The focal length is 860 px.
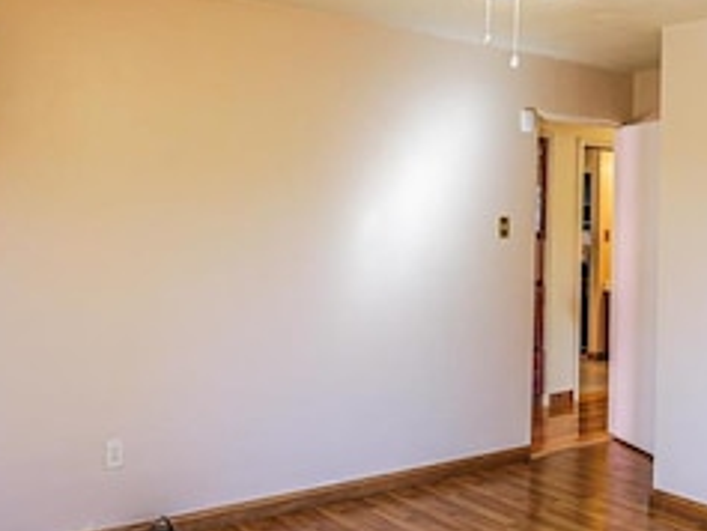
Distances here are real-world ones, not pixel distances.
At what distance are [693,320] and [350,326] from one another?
1729 mm

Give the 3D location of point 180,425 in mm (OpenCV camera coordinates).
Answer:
(-708, 697, 4196)

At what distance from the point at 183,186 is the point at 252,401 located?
3.44 feet

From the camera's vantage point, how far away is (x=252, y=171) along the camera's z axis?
4.26 m

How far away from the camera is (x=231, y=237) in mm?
4237

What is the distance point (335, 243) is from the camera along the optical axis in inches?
176

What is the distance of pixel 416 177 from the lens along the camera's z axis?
465 cm

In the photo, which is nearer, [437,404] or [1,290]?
[1,290]

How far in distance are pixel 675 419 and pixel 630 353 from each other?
1.18m

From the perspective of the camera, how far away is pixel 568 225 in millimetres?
6423

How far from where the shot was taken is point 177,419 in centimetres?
419

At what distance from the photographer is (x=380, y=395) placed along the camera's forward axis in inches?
183

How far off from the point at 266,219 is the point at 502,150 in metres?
1.44

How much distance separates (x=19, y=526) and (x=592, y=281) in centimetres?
502

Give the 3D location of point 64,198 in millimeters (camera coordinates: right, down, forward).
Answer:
(-1111, -285, 3905)

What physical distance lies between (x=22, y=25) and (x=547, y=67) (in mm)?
2713

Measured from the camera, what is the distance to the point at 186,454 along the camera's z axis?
13.8 feet

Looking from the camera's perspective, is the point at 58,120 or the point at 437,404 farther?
the point at 437,404

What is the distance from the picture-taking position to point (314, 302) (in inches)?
175

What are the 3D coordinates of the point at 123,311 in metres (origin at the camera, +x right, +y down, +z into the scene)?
(-0.91, 0.18, 4.05)
